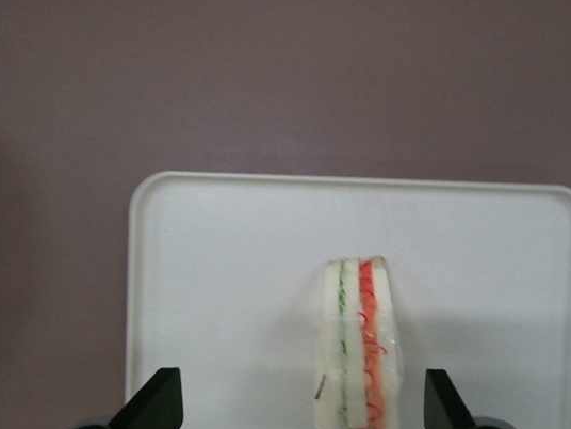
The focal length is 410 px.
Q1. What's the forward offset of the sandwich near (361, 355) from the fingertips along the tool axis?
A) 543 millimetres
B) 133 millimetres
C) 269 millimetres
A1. B

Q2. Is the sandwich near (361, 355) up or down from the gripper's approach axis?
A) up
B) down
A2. B

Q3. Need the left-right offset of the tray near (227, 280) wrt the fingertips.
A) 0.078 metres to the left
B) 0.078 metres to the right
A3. A

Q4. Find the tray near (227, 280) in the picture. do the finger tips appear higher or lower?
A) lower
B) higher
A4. A

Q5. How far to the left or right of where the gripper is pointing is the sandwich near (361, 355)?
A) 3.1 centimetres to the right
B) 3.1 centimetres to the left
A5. A

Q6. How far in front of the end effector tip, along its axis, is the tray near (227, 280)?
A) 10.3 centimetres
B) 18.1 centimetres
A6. B

